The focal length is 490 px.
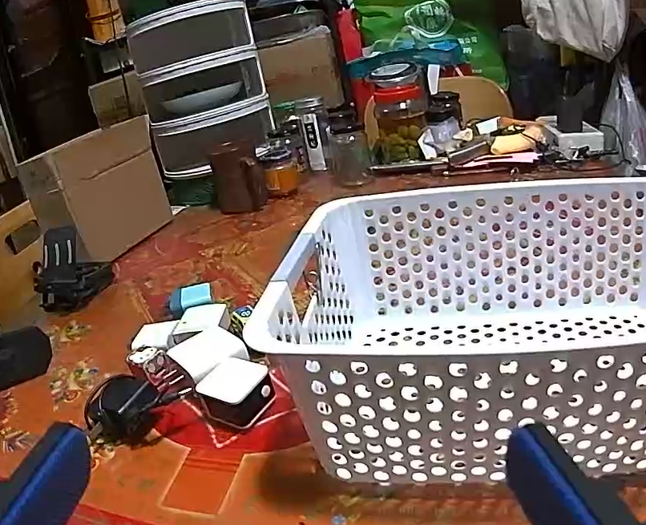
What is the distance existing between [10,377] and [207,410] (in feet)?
0.778

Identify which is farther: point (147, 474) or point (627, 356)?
point (147, 474)

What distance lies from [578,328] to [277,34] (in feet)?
3.610

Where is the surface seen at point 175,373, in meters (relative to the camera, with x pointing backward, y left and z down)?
(-0.407, 0.128, 0.096)

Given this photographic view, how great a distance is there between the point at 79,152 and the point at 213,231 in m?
0.251

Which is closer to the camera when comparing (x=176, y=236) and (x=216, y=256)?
(x=216, y=256)

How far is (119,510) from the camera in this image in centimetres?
30.3

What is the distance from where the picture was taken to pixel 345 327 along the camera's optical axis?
40.6cm

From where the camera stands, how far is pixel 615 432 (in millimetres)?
214

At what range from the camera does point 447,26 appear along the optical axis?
47.03 inches

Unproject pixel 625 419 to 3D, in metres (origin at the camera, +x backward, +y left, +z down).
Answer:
(-0.207, -0.155, 0.077)

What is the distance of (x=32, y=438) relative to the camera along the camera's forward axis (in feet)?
1.273

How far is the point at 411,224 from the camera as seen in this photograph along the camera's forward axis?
0.401 meters

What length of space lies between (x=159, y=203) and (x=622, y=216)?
0.728 m

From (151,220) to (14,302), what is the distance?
303 millimetres

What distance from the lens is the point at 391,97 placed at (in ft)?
2.742

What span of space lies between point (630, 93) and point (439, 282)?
82.5 centimetres

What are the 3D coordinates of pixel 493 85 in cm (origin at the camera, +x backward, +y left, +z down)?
(-117.4, -44.4, -46.1)

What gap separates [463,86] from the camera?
3.968 ft

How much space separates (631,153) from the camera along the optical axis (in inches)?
34.35

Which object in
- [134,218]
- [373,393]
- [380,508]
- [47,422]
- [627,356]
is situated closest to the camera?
[627,356]

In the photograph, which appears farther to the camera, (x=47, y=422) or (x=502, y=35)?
(x=502, y=35)

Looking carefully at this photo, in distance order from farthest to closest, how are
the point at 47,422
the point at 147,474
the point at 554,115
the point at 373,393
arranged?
the point at 554,115
the point at 47,422
the point at 147,474
the point at 373,393
